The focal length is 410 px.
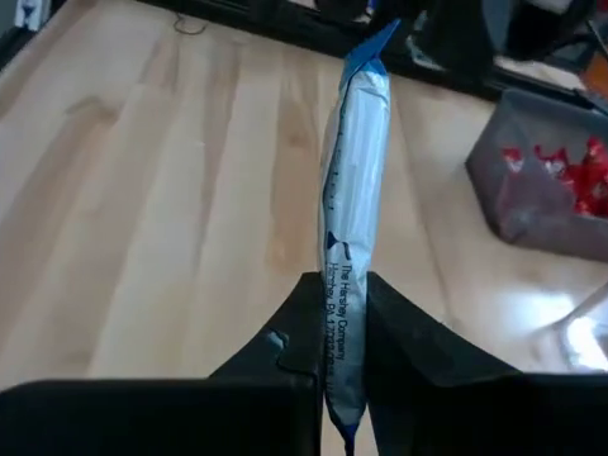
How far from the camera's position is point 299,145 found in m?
0.388

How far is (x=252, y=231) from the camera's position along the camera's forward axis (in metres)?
0.310

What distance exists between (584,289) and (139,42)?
495 millimetres

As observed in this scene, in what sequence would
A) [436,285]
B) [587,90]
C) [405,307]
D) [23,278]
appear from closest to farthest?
1. [405,307]
2. [23,278]
3. [436,285]
4. [587,90]

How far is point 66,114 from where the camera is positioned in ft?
1.079

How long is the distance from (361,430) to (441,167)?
0.287m

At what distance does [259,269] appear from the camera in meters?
0.290

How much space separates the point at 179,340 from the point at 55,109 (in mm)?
220

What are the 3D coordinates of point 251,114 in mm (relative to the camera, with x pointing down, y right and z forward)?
(-109, -50, 397)

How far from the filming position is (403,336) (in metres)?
0.072

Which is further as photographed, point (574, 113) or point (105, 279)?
point (574, 113)

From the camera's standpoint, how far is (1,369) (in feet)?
0.686

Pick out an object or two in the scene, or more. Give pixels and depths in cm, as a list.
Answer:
- blue-and-white bar (357, 204): 9.2 cm

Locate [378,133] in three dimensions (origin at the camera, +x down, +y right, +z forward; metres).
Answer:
(-0.022, 0.017, 0.096)

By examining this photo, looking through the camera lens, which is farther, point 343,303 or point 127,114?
point 127,114

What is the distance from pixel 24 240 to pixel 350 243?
0.803 feet

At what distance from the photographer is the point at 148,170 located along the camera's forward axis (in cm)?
31.7

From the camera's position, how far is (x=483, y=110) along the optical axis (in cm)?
54.4
